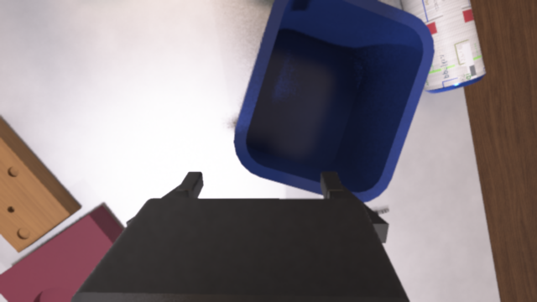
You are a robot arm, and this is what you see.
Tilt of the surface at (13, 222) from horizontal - 0 deg
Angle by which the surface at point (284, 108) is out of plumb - 90 deg
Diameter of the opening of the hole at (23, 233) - 0.5 inches
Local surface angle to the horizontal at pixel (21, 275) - 0 deg
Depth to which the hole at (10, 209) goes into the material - 0.2 inches
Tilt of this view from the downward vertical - 9 deg
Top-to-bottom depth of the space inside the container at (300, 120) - 3.9 inches
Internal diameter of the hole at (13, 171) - 0.4 inches
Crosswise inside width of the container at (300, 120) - 4.0 inches
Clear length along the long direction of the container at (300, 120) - 4.8 inches
